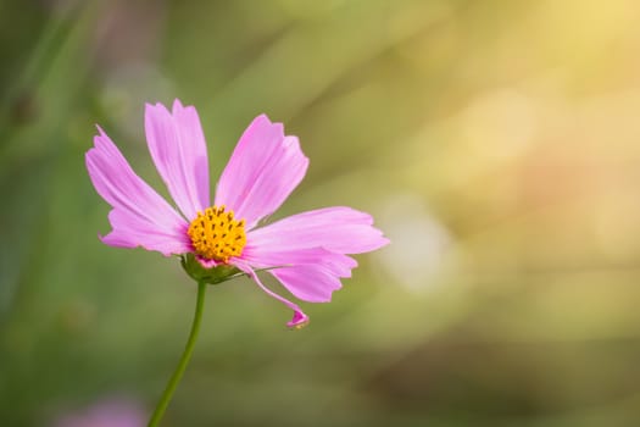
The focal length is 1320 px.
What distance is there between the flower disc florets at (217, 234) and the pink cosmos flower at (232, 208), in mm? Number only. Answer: 23
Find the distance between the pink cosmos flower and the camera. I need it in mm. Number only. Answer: 314
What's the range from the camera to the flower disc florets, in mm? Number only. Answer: 292
